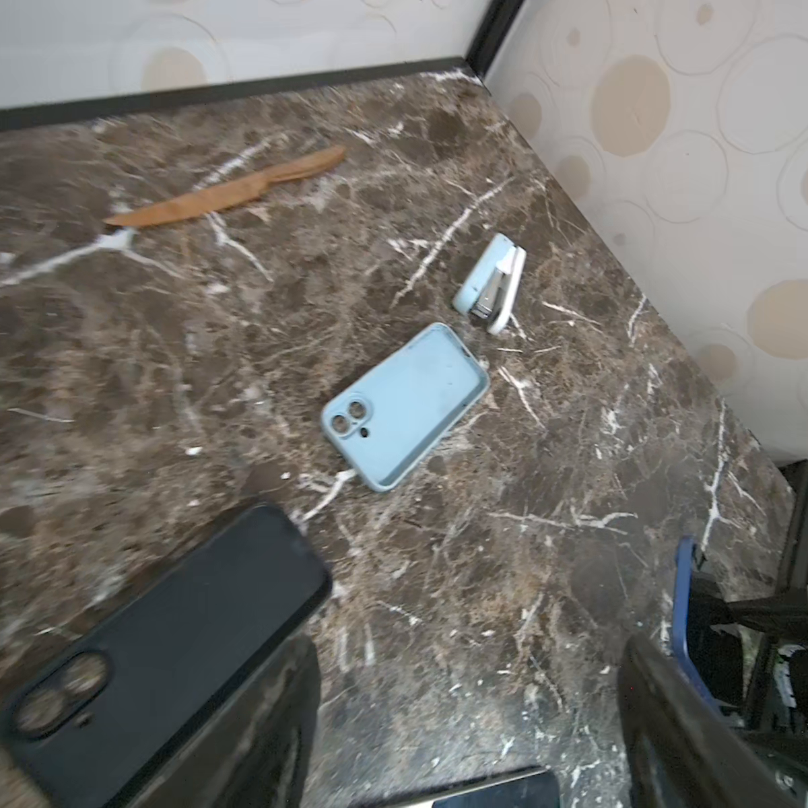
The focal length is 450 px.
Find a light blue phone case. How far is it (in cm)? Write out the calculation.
Location: (403, 405)
Opposite edges: (376, 367), (438, 441)
Span in the image = √((438 - 376)² + (441 - 367)²) = 97 px
Physical span ≈ 7.6 cm
Depth = focal length · physical span / span in the image = 450 · 7.6 / 97 = 35.3 cm
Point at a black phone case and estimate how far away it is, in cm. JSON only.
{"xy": [184, 644], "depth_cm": 24.8}
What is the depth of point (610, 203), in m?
0.658
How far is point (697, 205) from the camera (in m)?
0.594
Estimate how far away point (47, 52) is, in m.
0.323
